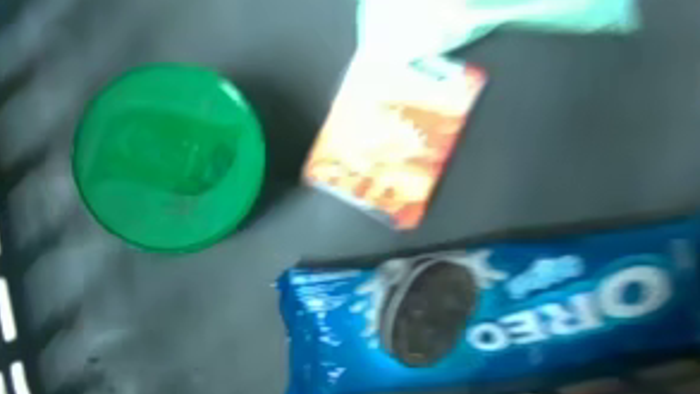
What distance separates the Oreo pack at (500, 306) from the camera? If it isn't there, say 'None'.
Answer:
34.3 cm.
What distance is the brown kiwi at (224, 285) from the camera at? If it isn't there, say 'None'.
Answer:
None
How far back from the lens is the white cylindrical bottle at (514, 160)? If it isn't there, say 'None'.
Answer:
None
